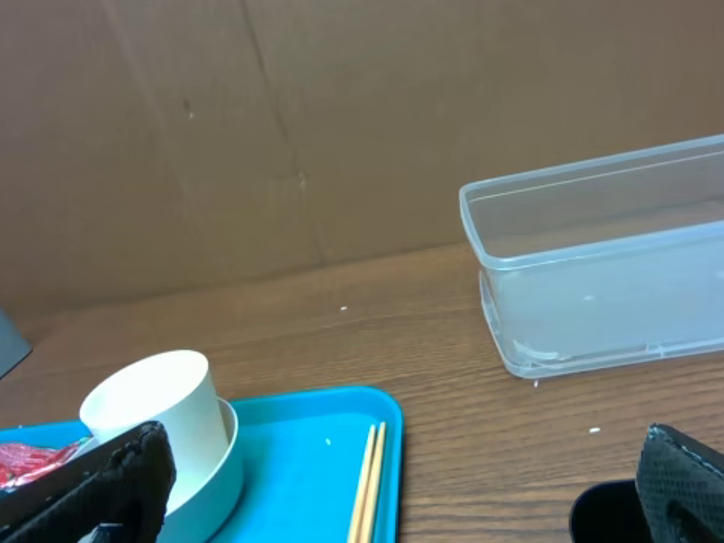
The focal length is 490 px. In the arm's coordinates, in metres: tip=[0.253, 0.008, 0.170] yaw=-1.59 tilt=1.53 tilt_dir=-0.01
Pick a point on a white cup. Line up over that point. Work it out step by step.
White cup: at (160, 389)
Going straight down, the gripper lands: below the image
Offset right in the image ≈ -0.180 m
Offset up in the image ≈ 0.174 m
Image right, in the arm's axes = (cos(yaw), sin(yaw)) = (cos(-1.59), sin(-1.59)) = (-0.019, -1.000)
Image up, in the arm's axes = (-sin(yaw), cos(yaw)) = (1.000, -0.019)
Move = offset right * image right + offset up * image up = -0.180 * (-0.019, -1.000) + 0.174 * (1.000, -0.019) = (0.177, 0.177) m
Target = tip + move = (0.253, 0.008) + (0.177, 0.177) = (0.430, 0.185) m
Distance to move = sqrt(0.177^2 + 0.177^2) = 0.250 m
Lined up before the move (within 0.02 m)? 0.250 >= 0.02, so no
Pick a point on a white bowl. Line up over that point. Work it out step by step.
White bowl: at (193, 521)
Going straight down, the gripper lands: below the image
Offset right in the image ≈ -0.157 m
Offset up in the image ≈ 0.117 m
Image right, in the arm's axes = (cos(yaw), sin(yaw)) = (cos(-1.59), sin(-1.59)) = (-0.019, -1.000)
Image up, in the arm's axes = (-sin(yaw), cos(yaw)) = (1.000, -0.019)
Move = offset right * image right + offset up * image up = -0.157 * (-0.019, -1.000) + 0.117 * (1.000, -0.019) = (0.120, 0.155) m
Target = tip + move = (0.253, 0.008) + (0.120, 0.155) = (0.373, 0.163) m
Distance to move = sqrt(0.120^2 + 0.155^2) = 0.196 m
Lined up before the move (within 0.02 m)? 0.196 >= 0.02, so no
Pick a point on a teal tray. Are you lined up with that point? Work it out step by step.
Teal tray: at (305, 429)
Going straight down, the gripper lands: below the image
Offset right in the image ≈ -0.115 m
Offset up in the image ≈ 0.209 m
Image right, in the arm's axes = (cos(yaw), sin(yaw)) = (cos(-1.59), sin(-1.59)) = (-0.019, -1.000)
Image up, in the arm's axes = (-sin(yaw), cos(yaw)) = (1.000, -0.019)
Move = offset right * image right + offset up * image up = -0.115 * (-0.019, -1.000) + 0.209 * (1.000, -0.019) = (0.211, 0.111) m
Target = tip + move = (0.253, 0.008) + (0.211, 0.111) = (0.464, 0.119) m
Distance to move = sqrt(0.211^2 + 0.111^2) = 0.238 m
Lined up (within 0.02 m)? 0.238 >= 0.02, so no
